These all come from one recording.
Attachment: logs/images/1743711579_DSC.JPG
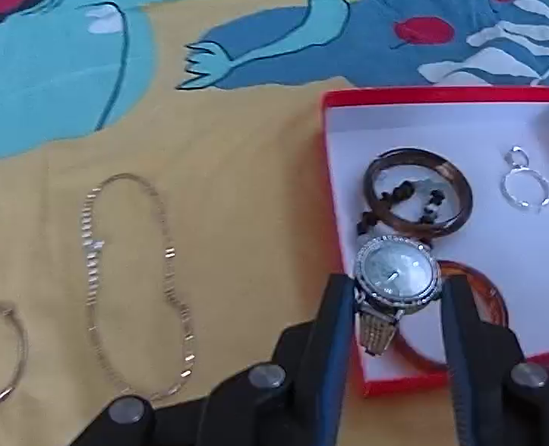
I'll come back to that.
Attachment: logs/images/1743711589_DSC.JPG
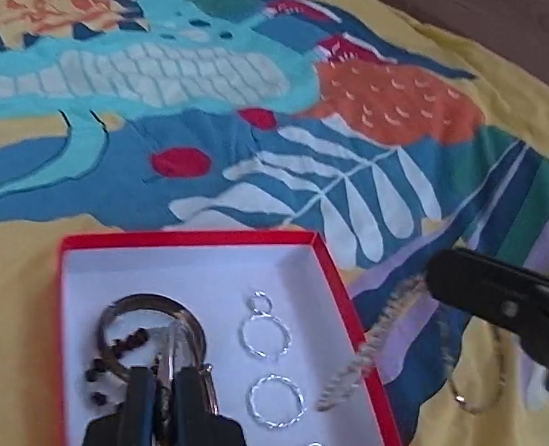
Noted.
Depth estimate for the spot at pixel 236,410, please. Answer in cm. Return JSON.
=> {"value_cm": 27.8}
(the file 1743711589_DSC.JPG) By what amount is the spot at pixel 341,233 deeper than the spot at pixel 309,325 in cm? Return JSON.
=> {"value_cm": 8.4}
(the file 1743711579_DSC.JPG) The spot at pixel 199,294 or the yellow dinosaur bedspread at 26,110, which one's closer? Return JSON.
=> {"value": "spot at pixel 199,294"}
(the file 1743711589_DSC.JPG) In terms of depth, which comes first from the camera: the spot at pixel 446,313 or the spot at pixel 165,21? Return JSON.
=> {"value": "spot at pixel 446,313"}
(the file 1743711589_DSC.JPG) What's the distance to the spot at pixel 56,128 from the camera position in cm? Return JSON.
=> {"value_cm": 43.9}
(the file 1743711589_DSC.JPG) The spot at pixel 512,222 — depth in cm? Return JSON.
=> {"value_cm": 47.1}
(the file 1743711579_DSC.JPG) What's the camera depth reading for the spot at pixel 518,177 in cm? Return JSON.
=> {"value_cm": 31.0}
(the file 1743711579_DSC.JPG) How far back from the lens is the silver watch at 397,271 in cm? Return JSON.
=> {"value_cm": 12.2}
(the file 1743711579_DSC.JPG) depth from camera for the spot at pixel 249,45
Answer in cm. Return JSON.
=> {"value_cm": 42.1}
